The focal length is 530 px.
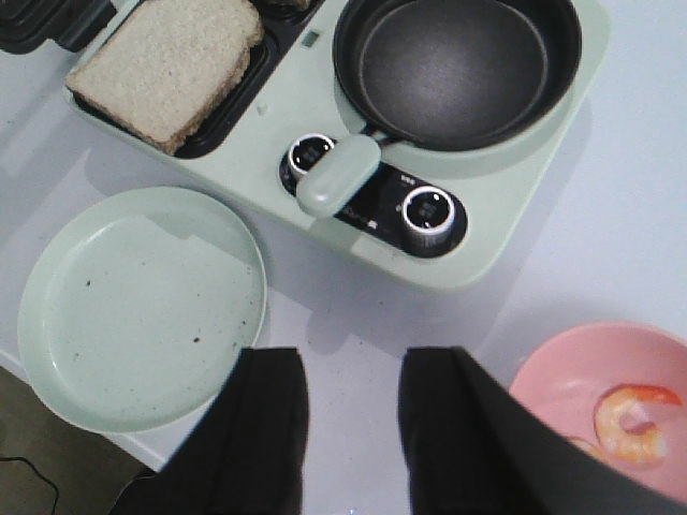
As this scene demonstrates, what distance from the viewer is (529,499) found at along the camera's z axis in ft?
0.223

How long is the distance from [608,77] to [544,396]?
0.266m

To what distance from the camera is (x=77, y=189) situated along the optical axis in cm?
45.0

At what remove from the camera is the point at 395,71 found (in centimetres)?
39.1

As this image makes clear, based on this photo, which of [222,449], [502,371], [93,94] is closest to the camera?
[222,449]

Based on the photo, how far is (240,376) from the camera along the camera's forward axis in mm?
109

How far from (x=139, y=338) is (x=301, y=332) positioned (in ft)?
0.396

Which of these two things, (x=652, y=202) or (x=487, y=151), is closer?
(x=487, y=151)

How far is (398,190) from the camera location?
35.1 cm

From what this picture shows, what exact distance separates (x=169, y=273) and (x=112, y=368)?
79mm

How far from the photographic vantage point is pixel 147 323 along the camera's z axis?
39.7 centimetres

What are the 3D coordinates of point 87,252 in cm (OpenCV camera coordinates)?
(-20.0, 0.6, 42.2)

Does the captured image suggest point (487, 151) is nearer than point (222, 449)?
No

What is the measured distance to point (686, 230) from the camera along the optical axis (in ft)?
1.263

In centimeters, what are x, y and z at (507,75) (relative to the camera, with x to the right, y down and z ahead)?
(12.0, -12.2, 38.2)

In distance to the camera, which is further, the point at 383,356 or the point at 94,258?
the point at 94,258

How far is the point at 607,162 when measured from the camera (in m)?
0.409

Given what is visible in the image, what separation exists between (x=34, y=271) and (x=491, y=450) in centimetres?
41.0

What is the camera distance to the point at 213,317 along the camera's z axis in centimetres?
39.2

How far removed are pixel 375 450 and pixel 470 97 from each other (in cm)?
25.4

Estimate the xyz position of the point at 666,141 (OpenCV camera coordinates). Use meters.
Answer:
(0.251, -0.080, 0.410)

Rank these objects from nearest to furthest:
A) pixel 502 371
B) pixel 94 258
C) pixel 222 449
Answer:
1. pixel 222 449
2. pixel 502 371
3. pixel 94 258

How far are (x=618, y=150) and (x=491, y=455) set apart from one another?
39.8cm
